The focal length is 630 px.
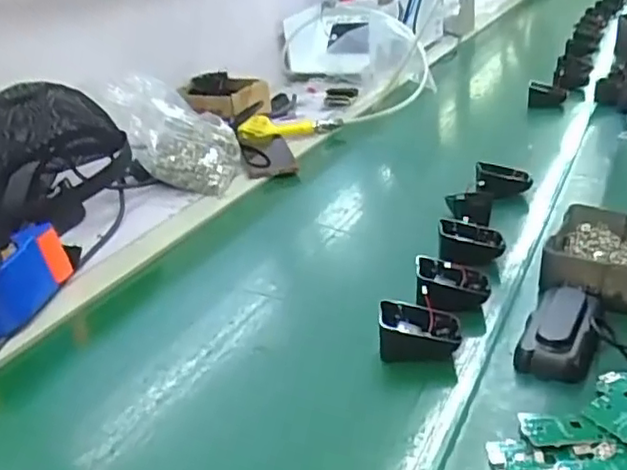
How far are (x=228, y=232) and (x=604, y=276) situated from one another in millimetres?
477

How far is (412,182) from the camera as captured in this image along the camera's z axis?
43.41 inches

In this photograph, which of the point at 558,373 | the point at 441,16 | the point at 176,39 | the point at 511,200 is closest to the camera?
the point at 558,373

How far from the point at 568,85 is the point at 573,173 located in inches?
17.64

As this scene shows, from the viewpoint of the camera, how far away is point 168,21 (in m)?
1.444

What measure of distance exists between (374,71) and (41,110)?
0.800 metres

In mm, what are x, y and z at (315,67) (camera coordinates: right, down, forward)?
(4, -387, 1462)

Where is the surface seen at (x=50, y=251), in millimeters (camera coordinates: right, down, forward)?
(-281, 18, 673)

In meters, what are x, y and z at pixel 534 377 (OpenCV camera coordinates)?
(0.169, 0.109, 0.484)

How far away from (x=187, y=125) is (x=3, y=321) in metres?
0.441

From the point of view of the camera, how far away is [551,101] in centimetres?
117.5

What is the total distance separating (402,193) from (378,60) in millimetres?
511

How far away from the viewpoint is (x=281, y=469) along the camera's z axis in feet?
1.649

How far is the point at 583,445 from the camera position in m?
0.413

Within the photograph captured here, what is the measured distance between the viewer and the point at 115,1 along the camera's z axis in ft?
4.571

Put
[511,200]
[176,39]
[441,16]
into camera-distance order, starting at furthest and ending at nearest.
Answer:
[441,16]
[176,39]
[511,200]

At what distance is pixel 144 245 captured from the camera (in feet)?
2.540

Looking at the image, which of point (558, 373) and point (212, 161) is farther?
point (212, 161)

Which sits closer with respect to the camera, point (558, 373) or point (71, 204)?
point (558, 373)

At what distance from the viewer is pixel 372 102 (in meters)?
1.316

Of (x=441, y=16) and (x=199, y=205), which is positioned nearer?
(x=199, y=205)

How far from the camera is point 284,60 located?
149.0cm
